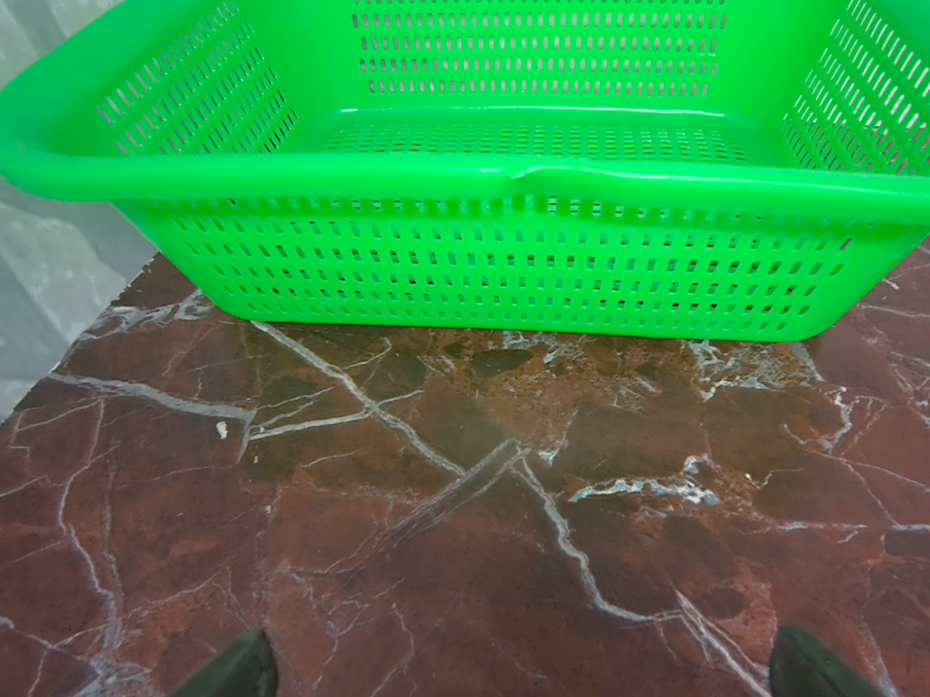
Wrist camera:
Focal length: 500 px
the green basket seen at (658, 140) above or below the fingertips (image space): above
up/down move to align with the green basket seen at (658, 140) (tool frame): up: 6.9 centimetres
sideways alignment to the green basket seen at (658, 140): right: 9.1 centimetres
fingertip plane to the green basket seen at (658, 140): 29.3 centimetres
